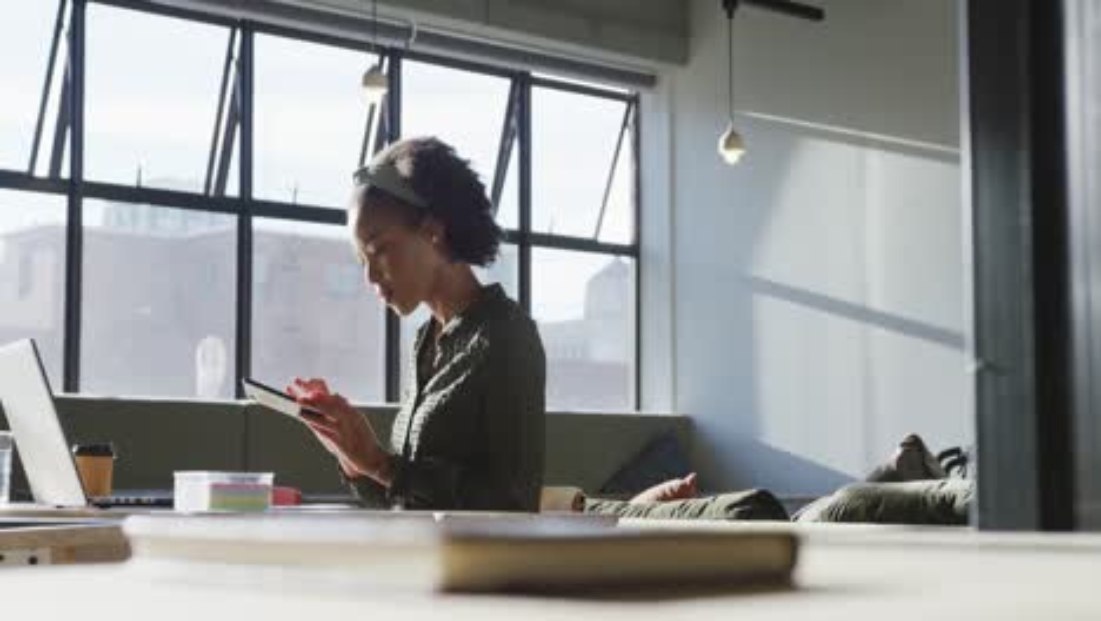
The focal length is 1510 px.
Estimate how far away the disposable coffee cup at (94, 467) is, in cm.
293.4
